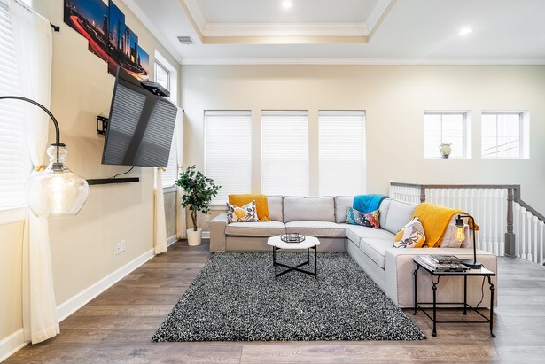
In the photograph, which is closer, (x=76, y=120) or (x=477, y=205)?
(x=76, y=120)

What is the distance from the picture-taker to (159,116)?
3.01 m

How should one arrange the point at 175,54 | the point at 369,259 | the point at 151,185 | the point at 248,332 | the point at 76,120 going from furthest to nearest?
the point at 175,54 → the point at 151,185 → the point at 369,259 → the point at 76,120 → the point at 248,332

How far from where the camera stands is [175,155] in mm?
4555

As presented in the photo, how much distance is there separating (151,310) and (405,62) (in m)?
5.34

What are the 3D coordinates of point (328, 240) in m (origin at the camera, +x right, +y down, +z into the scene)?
(0.85, 0.89, 3.91)

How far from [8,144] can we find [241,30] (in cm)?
344

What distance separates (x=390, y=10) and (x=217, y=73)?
290 cm

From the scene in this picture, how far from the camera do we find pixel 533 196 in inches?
179

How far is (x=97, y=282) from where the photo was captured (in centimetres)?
254

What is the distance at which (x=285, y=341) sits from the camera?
182cm

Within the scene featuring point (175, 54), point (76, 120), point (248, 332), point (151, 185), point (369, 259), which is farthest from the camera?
point (175, 54)

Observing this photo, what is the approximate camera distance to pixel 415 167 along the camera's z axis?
15.4 ft

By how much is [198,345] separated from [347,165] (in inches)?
152

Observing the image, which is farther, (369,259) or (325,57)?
(325,57)

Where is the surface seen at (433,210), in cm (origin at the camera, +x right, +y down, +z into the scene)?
(166, 29, 264)

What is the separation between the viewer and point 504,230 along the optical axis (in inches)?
158

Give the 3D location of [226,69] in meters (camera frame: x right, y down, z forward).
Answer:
(-0.84, -2.05, 4.74)

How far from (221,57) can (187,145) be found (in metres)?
1.70

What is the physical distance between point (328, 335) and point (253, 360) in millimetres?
574

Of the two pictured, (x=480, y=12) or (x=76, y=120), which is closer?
(x=76, y=120)

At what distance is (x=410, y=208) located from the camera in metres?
3.13

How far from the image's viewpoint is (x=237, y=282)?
9.20ft
